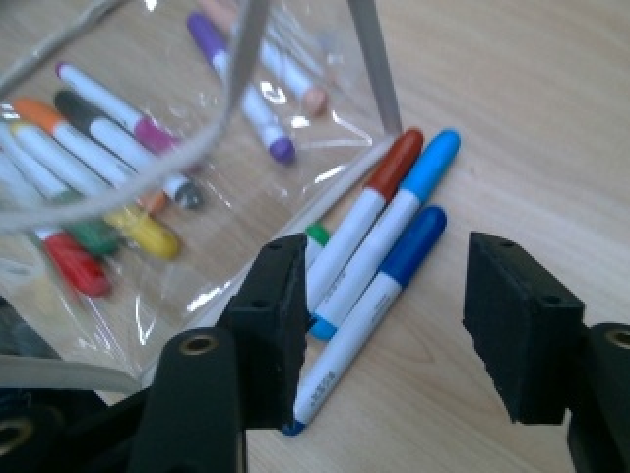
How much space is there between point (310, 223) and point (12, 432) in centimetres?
18.6

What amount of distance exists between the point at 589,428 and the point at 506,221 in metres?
0.180

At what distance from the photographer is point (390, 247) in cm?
22.1

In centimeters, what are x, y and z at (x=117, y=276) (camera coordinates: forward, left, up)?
(25.7, 11.3, -2.3)

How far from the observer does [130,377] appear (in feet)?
0.724

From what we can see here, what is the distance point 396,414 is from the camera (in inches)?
8.07

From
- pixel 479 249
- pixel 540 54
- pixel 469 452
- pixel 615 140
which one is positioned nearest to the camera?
pixel 479 249

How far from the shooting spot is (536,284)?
7.4cm

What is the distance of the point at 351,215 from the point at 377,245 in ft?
0.071

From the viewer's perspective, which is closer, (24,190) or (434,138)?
(434,138)

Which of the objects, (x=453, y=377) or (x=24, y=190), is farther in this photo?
(x=24, y=190)

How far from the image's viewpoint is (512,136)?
241 mm

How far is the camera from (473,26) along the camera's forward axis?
0.271 m

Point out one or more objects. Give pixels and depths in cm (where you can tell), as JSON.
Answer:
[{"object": "table", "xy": [625, 127], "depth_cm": 23.0}, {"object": "clear pouch", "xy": [231, 127]}]

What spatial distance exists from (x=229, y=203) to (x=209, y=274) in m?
0.044

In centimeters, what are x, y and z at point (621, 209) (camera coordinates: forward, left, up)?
(21.6, -16.5, 1.4)

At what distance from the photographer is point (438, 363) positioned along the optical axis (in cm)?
20.9

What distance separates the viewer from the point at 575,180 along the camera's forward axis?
8.88 inches
